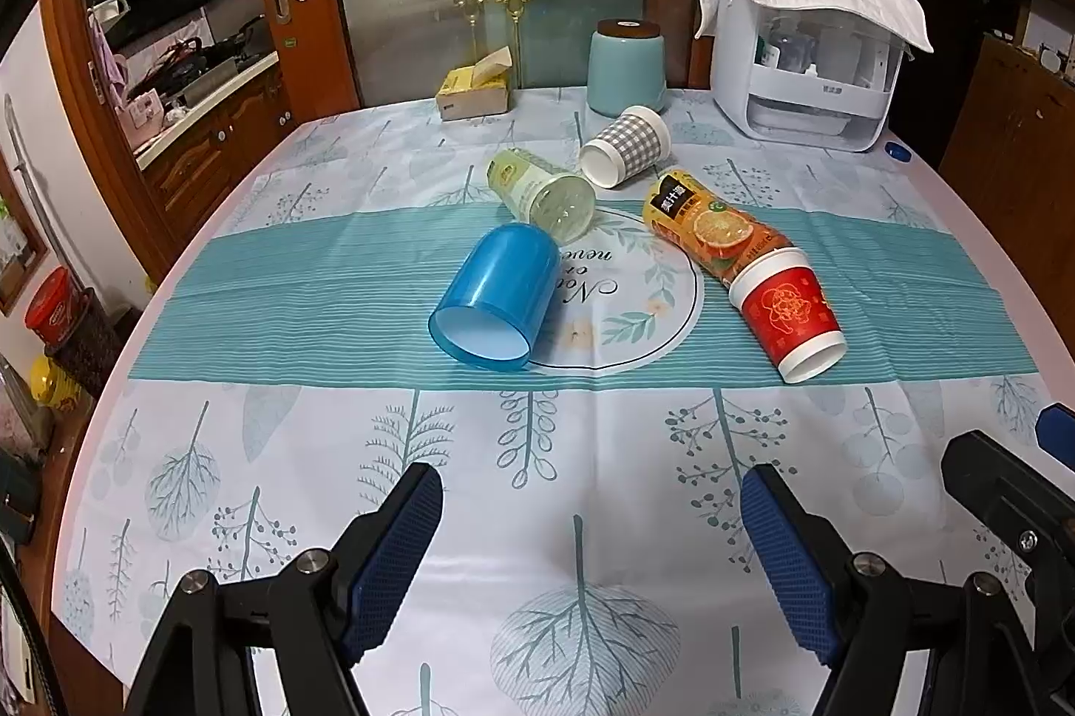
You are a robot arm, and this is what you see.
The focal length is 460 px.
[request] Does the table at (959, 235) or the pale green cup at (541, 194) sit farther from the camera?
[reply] The table.
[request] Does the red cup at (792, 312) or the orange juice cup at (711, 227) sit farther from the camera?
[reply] The orange juice cup.
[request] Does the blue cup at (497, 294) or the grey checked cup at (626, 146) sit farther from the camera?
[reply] The grey checked cup.
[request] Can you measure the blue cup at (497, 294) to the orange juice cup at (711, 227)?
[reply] Roughly 17.4 cm.
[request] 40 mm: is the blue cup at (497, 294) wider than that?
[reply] Yes.
